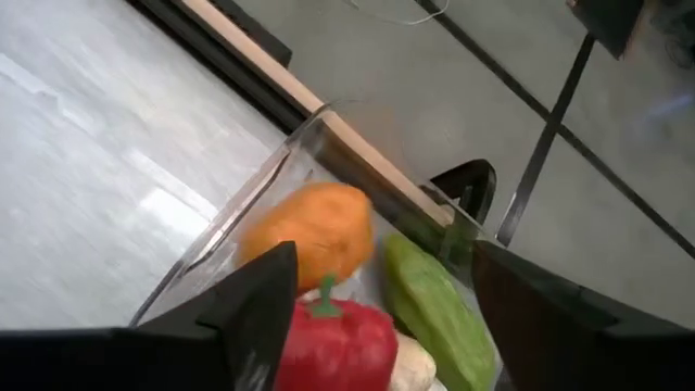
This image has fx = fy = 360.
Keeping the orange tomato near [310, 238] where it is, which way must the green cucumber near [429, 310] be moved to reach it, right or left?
Left
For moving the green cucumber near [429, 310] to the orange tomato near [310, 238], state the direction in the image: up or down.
Up
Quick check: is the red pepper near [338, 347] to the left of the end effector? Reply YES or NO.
YES
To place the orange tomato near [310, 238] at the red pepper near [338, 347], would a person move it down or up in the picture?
Down
